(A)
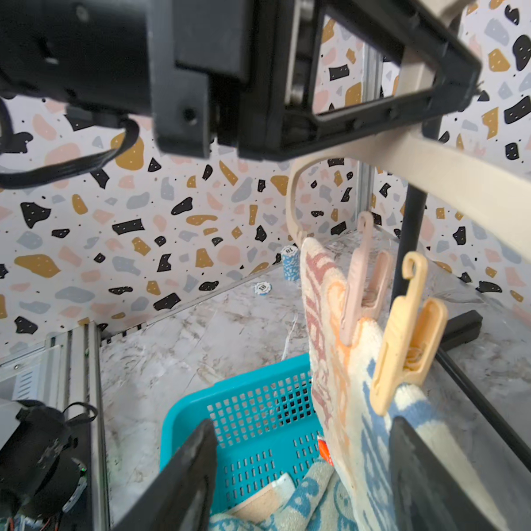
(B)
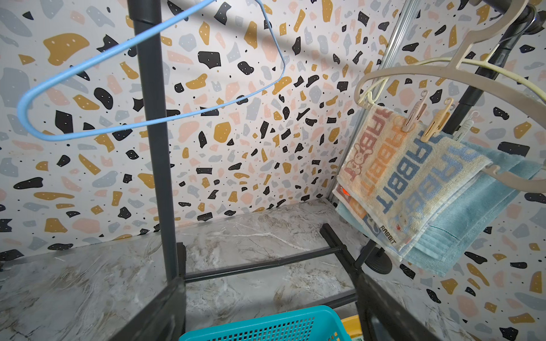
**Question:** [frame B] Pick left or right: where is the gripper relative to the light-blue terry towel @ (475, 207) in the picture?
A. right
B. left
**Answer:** B. left

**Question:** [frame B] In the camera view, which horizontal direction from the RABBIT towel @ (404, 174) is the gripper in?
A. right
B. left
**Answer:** B. left

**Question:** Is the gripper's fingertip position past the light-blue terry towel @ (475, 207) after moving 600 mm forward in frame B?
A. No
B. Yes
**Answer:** B. Yes

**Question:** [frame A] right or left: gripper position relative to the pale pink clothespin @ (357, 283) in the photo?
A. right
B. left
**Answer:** B. left

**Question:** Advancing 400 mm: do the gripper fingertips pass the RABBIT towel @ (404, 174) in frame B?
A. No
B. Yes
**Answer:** B. Yes

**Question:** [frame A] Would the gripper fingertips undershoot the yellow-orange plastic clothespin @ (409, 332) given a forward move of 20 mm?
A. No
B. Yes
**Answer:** B. Yes

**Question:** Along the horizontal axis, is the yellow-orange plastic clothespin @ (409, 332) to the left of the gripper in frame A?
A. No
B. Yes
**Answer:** A. No

